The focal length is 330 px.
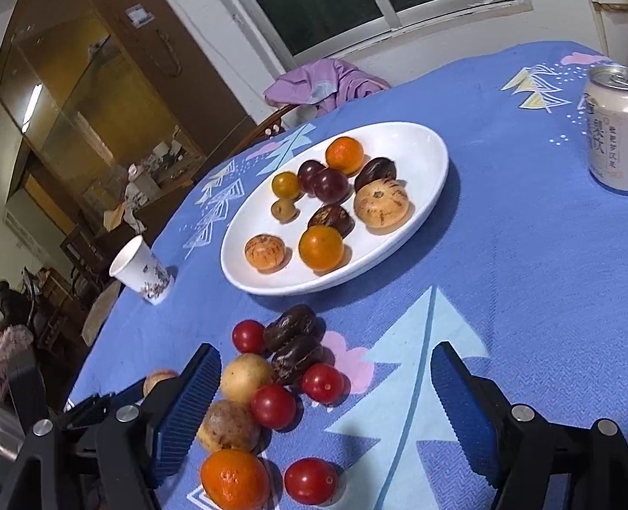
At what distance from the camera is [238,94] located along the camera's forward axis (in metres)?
1.443

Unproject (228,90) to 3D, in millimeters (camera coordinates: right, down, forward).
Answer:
(-420, -798, 1411)

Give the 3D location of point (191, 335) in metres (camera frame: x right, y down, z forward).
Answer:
(-0.138, 0.090, 0.343)

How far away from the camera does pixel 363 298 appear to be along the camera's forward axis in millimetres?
252

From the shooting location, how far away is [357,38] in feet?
4.040

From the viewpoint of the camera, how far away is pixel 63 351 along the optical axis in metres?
2.700

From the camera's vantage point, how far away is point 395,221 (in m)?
0.265

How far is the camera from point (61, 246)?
1.667 m

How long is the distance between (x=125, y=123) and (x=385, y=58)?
120.0 centimetres

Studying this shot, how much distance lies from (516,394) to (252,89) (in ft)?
5.249

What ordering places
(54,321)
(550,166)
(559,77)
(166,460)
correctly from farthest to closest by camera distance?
1. (54,321)
2. (559,77)
3. (550,166)
4. (166,460)

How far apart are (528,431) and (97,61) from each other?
1.623 metres

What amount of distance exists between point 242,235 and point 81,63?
4.612ft

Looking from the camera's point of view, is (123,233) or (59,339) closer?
(123,233)

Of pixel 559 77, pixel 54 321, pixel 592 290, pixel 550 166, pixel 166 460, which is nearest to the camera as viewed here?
pixel 166 460

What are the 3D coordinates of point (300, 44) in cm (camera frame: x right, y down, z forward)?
(-7.5, -101.6, 133.8)

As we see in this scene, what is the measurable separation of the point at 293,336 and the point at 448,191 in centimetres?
19.2

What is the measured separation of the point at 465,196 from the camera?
10.54 inches

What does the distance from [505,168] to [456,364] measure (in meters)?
0.246

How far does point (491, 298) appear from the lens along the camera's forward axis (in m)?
0.192

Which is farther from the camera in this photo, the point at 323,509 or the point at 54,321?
the point at 54,321

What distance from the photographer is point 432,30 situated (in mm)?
1027

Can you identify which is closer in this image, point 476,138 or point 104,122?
point 476,138
